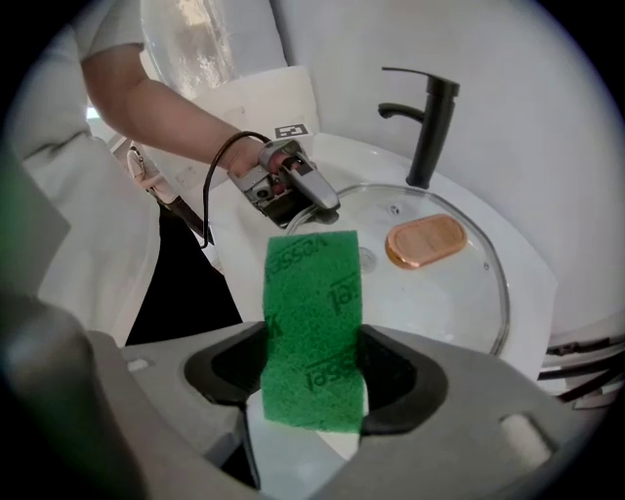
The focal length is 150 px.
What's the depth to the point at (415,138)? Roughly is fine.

23 centimetres.

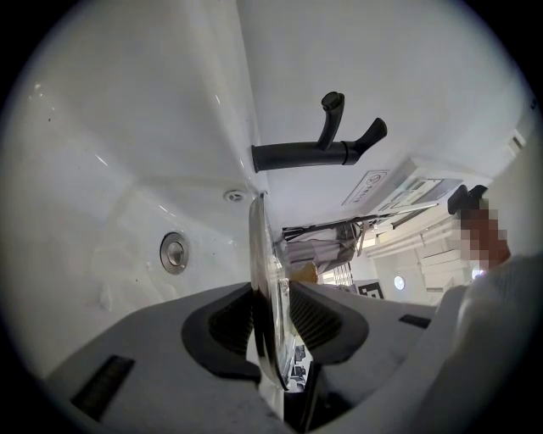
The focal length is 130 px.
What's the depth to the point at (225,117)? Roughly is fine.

8 centimetres.

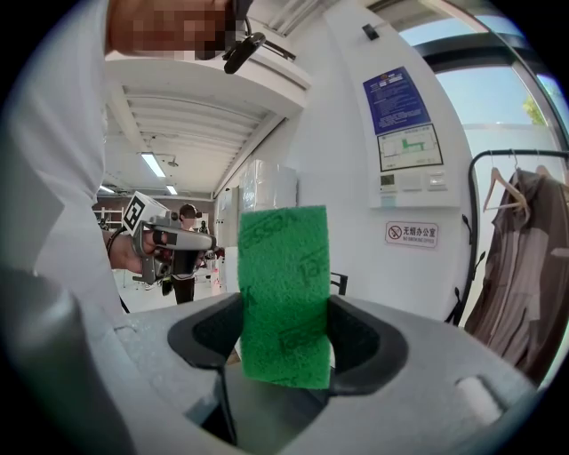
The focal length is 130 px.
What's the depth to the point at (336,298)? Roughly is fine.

8 centimetres.

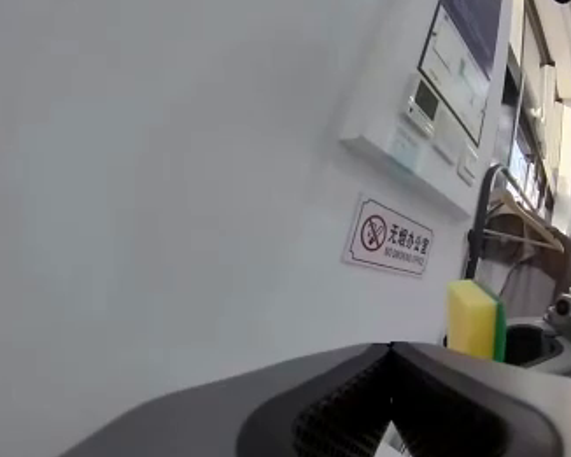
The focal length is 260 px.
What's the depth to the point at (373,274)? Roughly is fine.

46 centimetres.

